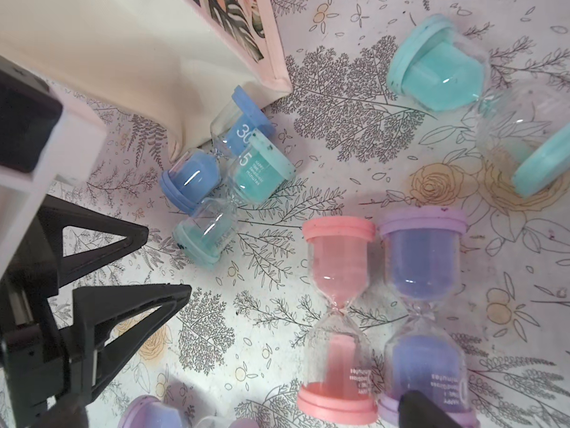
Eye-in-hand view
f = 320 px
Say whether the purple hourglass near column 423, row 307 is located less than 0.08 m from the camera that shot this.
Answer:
Nope
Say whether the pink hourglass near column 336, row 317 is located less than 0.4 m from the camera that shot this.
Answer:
Yep
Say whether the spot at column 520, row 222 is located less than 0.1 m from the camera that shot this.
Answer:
Nope
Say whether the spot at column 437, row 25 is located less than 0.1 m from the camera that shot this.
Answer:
Nope
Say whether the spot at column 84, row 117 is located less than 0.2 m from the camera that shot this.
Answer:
Yep
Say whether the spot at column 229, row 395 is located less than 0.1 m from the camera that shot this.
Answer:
Nope
